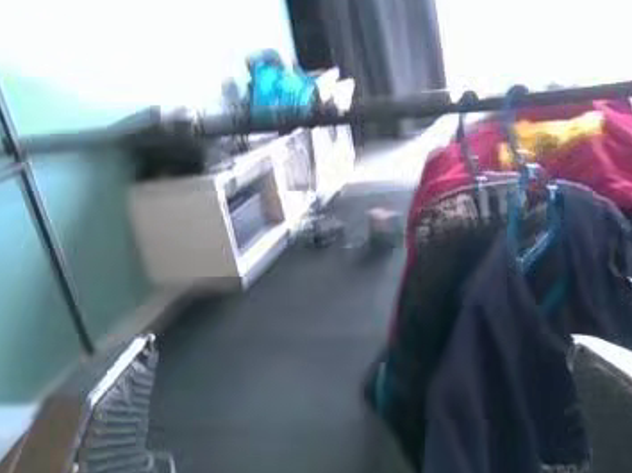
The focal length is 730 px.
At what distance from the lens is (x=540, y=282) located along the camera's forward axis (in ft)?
1.88

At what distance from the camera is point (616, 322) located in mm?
576

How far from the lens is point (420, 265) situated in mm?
584

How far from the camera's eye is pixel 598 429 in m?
0.10

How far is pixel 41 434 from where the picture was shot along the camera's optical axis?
0.08 m

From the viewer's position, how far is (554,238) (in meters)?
0.58

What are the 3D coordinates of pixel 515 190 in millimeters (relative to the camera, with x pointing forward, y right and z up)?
(589, 162, 38)

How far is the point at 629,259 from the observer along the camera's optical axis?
1.953 feet

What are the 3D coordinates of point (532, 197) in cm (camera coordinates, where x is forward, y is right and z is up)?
(59.1, 17.7, 3.2)

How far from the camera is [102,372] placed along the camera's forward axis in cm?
9.8

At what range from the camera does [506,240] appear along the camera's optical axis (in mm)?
557
